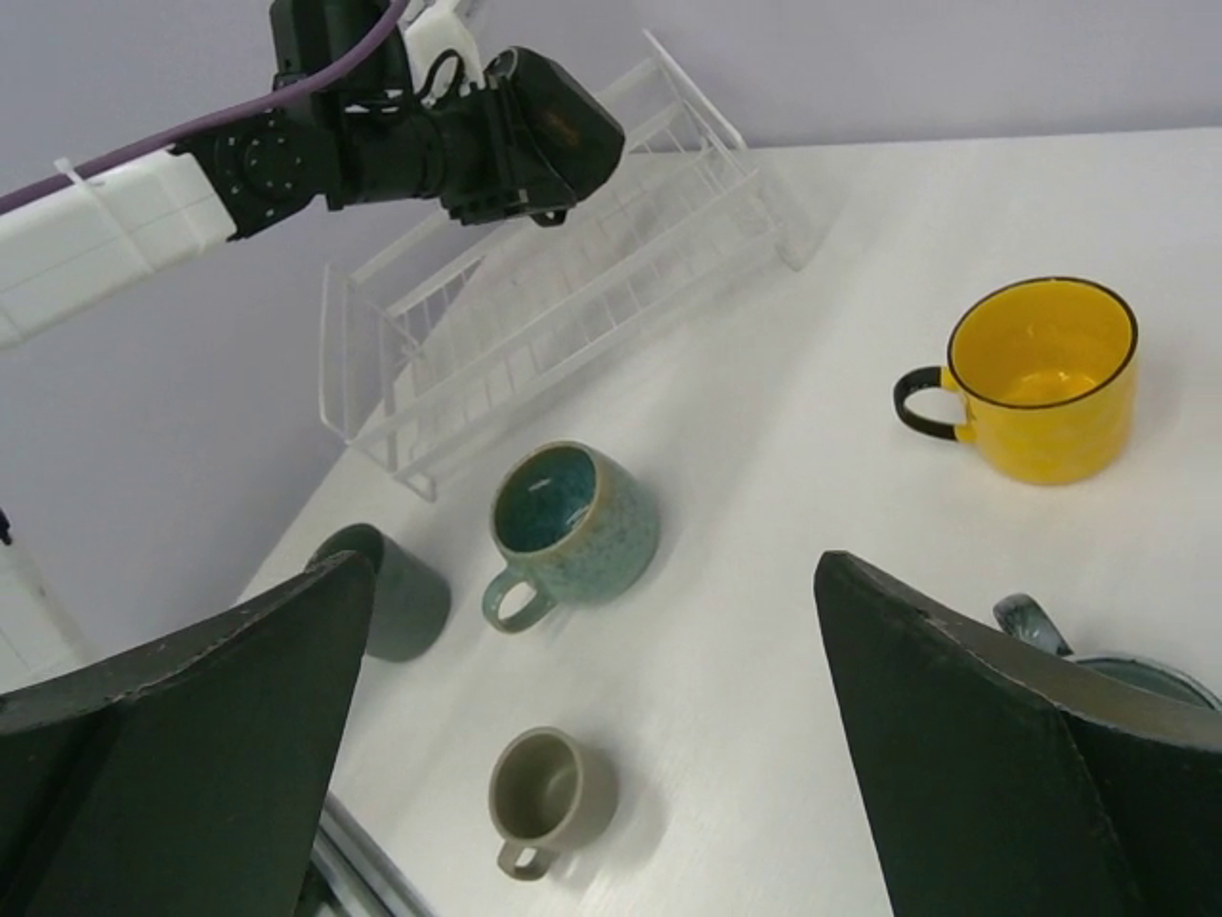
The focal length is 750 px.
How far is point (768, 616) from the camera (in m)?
0.476
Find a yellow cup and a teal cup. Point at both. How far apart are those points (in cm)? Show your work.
Yellow cup: pixel (1041, 358), depth ≈ 44.6 cm
Teal cup: pixel (596, 505), depth ≈ 48.7 cm
Difference across the image ≈ 28.3 cm
Depth difference = 48.7 - 44.6 = 4.1 cm
Distance = √(difference across the image² + depth difference²) = √(28.3² + 4.1²) = 28.6 cm
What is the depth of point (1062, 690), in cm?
8.1
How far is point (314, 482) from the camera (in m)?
0.879
